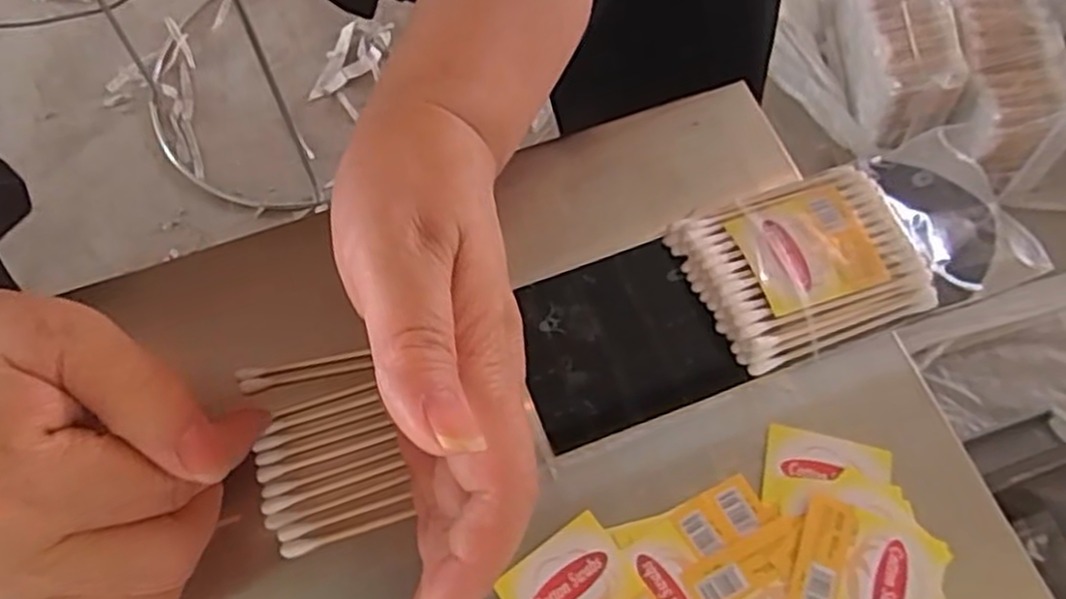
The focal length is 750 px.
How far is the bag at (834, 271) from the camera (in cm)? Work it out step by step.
Edges: (704, 306), (994, 200)
True size ≈ 11.0 cm
Size in pixels = sqrt((994 - 704)^2 + (306 - 200)^2) = 309 px
Depth = focal length * true size / size in pixels = 750 * 11.0 / 309 = 26.7 cm
